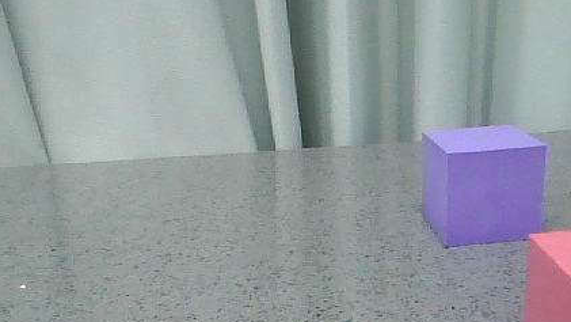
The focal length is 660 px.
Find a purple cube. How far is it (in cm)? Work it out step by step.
Pixel: (484, 173)
Edge pixels: (423, 185), (543, 185)
Size in pixels = 543 - 423 = 120 px
Actual size ~ 7.7 cm
Distance = focal length * actual size / size in pixels = 660 * 7.7 / 120 = 42.4 cm
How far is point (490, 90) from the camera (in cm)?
69.4
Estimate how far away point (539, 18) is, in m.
0.644
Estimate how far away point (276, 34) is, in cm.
62.1
